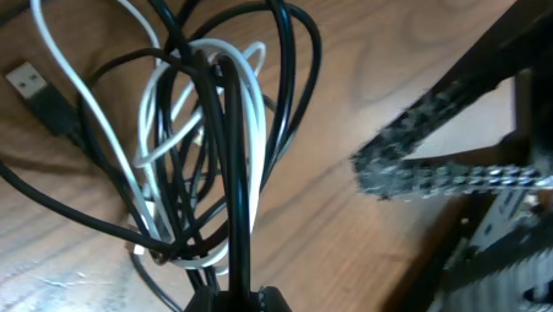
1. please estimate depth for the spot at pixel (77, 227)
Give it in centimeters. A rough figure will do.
18 centimeters
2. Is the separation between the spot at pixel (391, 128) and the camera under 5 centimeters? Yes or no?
No
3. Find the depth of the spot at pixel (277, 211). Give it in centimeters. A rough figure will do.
27 centimeters
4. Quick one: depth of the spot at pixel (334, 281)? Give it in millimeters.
302 millimeters
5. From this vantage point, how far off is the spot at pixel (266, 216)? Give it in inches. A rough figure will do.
10 inches
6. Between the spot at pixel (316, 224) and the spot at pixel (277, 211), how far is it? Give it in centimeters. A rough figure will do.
4 centimeters
